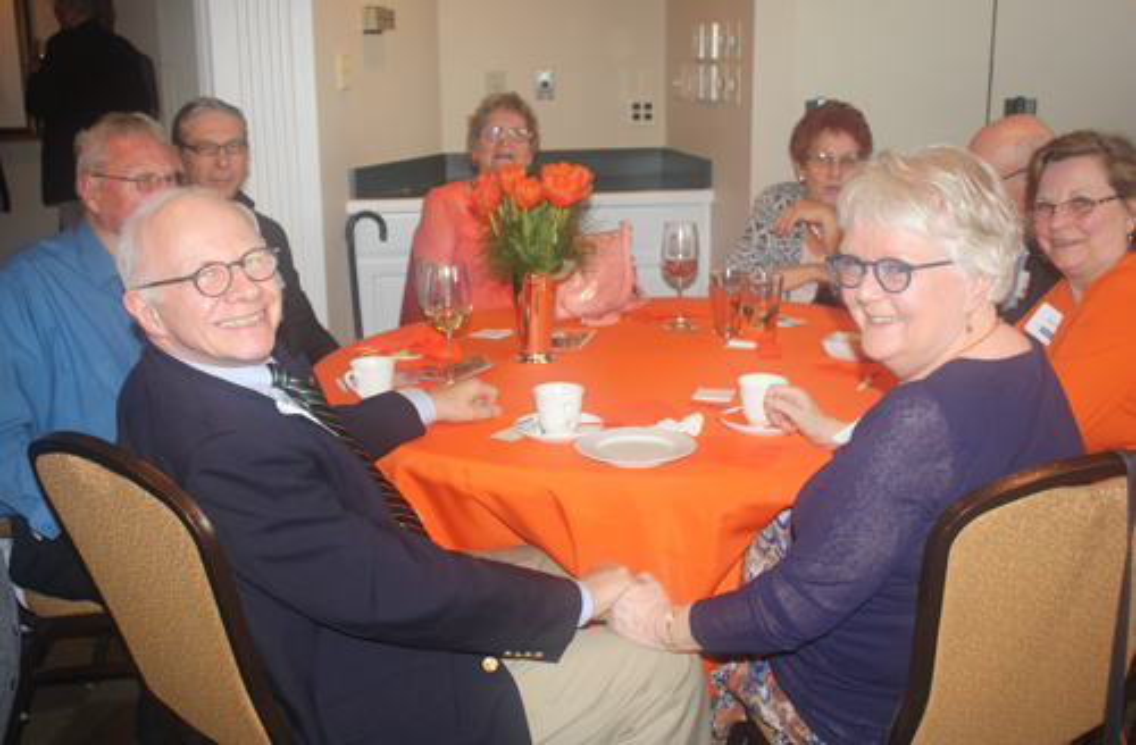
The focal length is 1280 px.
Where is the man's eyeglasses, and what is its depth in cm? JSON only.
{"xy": [223, 273], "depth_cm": 163.4}
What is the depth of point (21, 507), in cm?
199.7
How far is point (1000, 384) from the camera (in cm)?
150.4
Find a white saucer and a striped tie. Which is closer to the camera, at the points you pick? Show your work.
White saucer: at (637, 446), depth ≈ 187.2 cm
Striped tie: at (346, 437), depth ≈ 169.9 cm
Compare the depths: 169.9 < 187.2
Closer: striped tie
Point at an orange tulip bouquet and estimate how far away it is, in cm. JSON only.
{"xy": [535, 221], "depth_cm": 222.7}
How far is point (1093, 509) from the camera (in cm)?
141.5
